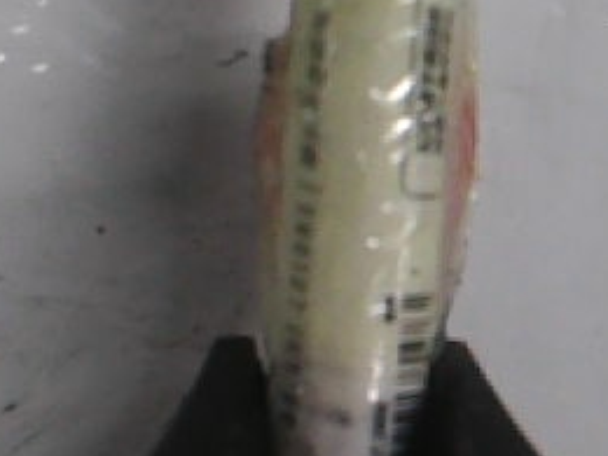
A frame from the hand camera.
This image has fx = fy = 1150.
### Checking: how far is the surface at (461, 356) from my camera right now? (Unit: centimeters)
11.1 cm

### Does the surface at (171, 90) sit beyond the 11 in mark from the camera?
no

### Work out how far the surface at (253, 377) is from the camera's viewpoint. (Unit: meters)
0.103 m

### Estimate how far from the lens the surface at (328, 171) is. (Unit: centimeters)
9.5 cm

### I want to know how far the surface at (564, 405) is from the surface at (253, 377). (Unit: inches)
3.2 in

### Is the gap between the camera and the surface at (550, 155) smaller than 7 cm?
no

